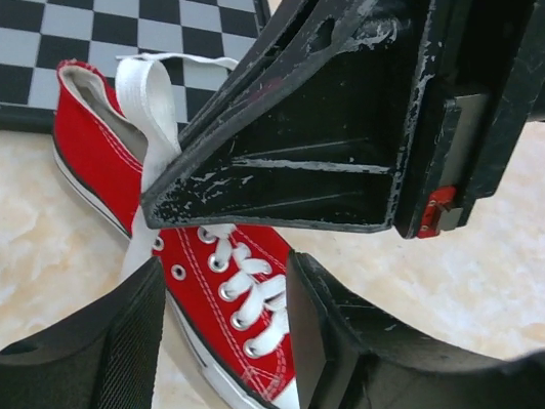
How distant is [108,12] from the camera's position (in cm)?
34.7

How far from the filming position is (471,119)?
0.386ft

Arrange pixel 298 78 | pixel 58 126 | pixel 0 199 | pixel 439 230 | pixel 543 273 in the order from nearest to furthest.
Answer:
pixel 298 78, pixel 439 230, pixel 58 126, pixel 0 199, pixel 543 273

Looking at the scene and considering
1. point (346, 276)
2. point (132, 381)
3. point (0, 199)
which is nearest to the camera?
point (132, 381)

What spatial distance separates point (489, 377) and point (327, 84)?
98 mm

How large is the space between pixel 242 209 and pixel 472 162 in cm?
7.0

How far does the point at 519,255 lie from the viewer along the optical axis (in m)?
0.396

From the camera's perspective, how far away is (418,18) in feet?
0.352

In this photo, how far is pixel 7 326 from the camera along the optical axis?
226 mm

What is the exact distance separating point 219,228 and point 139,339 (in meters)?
0.122

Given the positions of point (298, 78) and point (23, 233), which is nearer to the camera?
point (298, 78)

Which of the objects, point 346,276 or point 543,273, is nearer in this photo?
point 346,276

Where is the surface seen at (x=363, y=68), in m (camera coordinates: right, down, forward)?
(0.025, -0.038, 0.125)

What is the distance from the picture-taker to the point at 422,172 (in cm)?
12.8

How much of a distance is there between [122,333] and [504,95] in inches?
4.04

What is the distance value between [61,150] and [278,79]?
0.172 metres

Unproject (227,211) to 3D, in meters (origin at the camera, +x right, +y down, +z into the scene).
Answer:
(-0.015, 0.002, 0.148)

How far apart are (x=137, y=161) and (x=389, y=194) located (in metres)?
0.134

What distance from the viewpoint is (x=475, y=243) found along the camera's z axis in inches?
15.15

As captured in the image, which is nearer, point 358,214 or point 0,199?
point 358,214

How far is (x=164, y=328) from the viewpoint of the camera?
0.839 feet

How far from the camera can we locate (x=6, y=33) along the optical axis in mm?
302

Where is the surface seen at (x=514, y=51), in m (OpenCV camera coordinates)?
(0.054, -0.034, 0.104)
